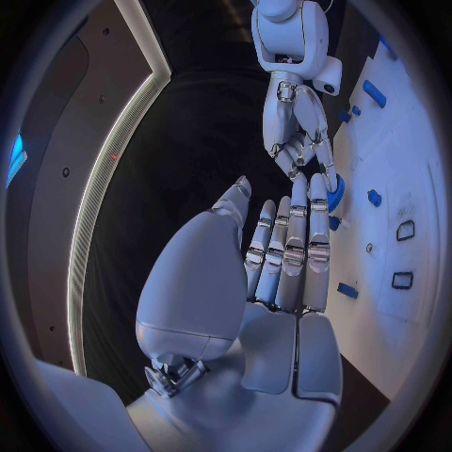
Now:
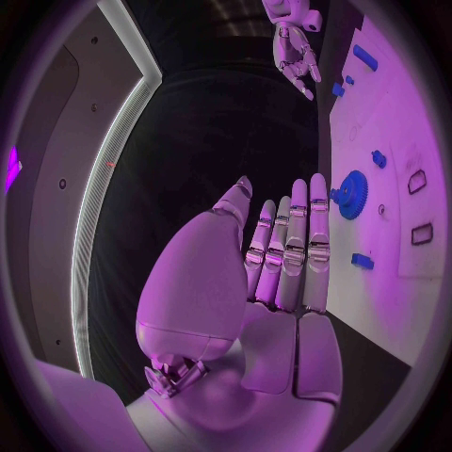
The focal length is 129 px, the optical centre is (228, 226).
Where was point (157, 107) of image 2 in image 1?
[164, 105]
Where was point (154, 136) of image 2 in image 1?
[160, 133]
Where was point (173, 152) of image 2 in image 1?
[178, 152]
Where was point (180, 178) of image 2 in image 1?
[183, 179]
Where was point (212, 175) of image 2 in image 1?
[215, 180]
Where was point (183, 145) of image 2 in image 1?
[187, 146]
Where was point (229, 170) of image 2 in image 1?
[231, 177]
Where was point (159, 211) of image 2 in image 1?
[161, 210]
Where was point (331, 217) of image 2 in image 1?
hidden
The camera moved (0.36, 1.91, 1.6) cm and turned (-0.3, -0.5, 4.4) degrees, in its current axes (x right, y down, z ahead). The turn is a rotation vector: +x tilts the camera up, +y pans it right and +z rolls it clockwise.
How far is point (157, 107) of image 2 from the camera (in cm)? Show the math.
Match in image 1: (164, 105)
Lens distortion: too large to triangulate
Depth ≈ 91.7 cm
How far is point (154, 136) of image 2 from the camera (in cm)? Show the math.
Match in image 1: (160, 133)
Lens distortion: too large to triangulate
Depth ≈ 83.5 cm
